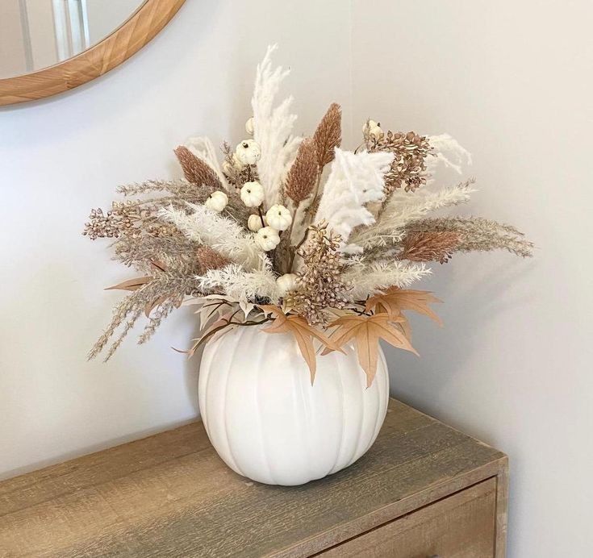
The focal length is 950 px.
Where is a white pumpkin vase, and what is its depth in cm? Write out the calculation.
Position in the image: (287, 406)
Edge pixels: (198, 385), (379, 429)
Apparent size = sqrt((379 - 198)^2 + (429 - 385)^2) = 186 px
Real size ≈ 22.3 cm
Distance from the camera = focal length * real size / apparent size = 950 * 22.3 / 186 = 113.9 cm
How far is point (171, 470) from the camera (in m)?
1.24
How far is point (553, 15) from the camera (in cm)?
115.5
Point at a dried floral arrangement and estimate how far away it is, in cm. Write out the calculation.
Position in the image: (293, 234)
Edge pixels: (89, 237), (522, 234)
Apparent size = sqrt((522 - 89)^2 + (237 - 234)^2) = 433 px
Real size ≈ 50.4 cm
Distance from the camera = focal length * real size / apparent size = 950 * 50.4 / 433 = 110.6 cm
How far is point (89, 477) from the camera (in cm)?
123.8
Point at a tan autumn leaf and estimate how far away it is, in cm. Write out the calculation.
Position in the image: (369, 338)
Edge pixels: (333, 332), (413, 347)
Apparent size = sqrt((413 - 333)^2 + (347 - 332)^2) = 81 px
Real size ≈ 9.3 cm
Distance from the camera = focal length * real size / apparent size = 950 * 9.3 / 81 = 109.1 cm
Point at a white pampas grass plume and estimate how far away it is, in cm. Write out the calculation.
Position in the image: (272, 127)
Edge pixels: (269, 47), (277, 201)
Apparent size = sqrt((277 - 269)^2 + (201 - 47)^2) = 154 px
Real size ≈ 18.6 cm
Distance from the camera = focal length * real size / apparent size = 950 * 18.6 / 154 = 114.7 cm
